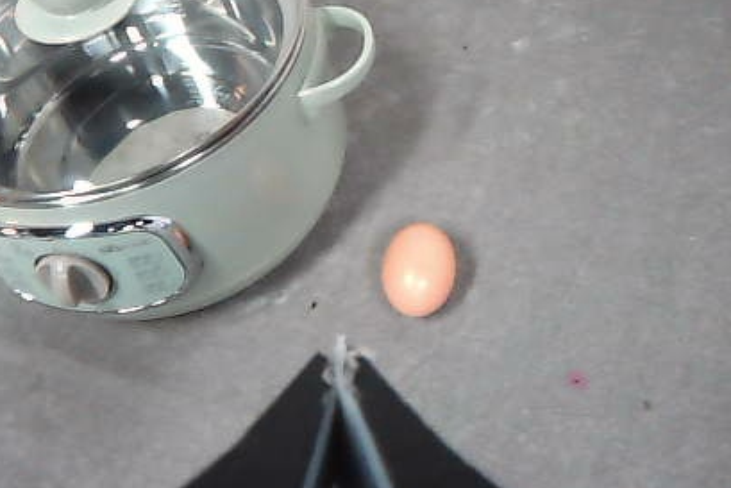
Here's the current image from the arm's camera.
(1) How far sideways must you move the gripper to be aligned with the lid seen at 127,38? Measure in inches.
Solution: Left: 5.5 in
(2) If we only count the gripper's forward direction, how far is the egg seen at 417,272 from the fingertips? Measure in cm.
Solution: 29.1 cm
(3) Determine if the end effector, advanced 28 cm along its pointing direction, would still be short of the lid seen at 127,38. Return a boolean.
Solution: True
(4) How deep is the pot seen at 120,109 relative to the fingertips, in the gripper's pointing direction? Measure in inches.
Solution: 16.3 in
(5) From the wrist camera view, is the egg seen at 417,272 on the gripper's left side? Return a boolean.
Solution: False
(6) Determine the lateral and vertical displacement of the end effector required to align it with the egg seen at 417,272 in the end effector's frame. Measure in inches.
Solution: Right: 1.6 in, then down: 4.7 in
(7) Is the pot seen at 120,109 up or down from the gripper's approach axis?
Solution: Down
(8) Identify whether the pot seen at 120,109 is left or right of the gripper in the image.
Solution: Left
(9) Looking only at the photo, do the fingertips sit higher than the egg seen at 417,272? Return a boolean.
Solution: False
